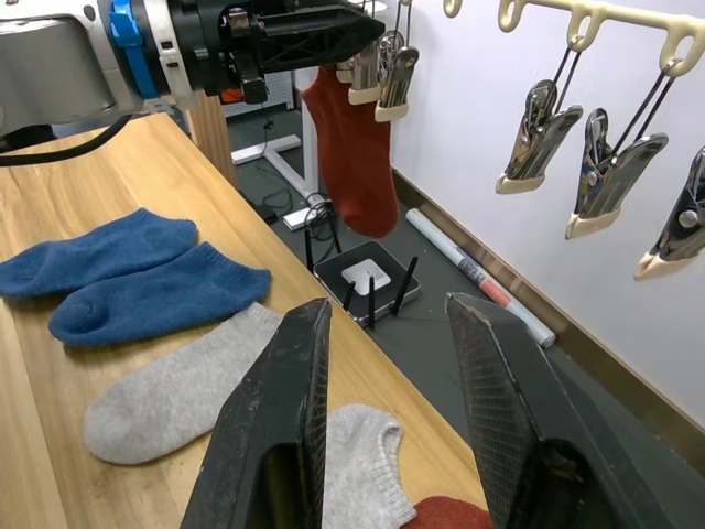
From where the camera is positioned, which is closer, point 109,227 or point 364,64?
point 364,64

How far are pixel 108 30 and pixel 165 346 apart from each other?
23.5cm

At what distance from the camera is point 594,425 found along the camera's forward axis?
6.1cm

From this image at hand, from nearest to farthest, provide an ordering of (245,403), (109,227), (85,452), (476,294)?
(245,403) < (85,452) < (109,227) < (476,294)

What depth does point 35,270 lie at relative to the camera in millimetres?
401

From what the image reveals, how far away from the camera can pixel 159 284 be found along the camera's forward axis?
37.9cm

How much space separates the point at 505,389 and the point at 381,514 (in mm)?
248

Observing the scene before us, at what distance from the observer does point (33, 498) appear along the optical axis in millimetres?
280

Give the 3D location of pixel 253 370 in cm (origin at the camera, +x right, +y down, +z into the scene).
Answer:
(-1.7, 1.7, 7.3)

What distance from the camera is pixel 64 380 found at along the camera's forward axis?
1.095 ft

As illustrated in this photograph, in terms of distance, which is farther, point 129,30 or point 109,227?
point 109,227

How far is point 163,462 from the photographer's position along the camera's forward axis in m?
0.29

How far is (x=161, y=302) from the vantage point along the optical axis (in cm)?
36.8

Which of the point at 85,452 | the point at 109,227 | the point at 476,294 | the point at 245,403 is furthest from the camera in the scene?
the point at 476,294

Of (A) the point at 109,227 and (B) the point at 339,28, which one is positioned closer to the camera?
(B) the point at 339,28

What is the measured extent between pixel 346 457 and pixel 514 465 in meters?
0.26

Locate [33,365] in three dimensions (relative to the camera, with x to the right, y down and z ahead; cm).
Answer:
(-25.8, 7.8, 34.2)

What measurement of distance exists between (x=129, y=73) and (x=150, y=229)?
230mm

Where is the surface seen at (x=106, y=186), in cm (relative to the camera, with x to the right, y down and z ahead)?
(-30.0, -10.1, 51.6)

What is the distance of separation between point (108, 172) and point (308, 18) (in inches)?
16.82

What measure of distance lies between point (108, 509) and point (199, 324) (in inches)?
5.65

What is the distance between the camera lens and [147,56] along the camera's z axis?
0.736 ft

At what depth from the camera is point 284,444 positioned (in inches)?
2.40
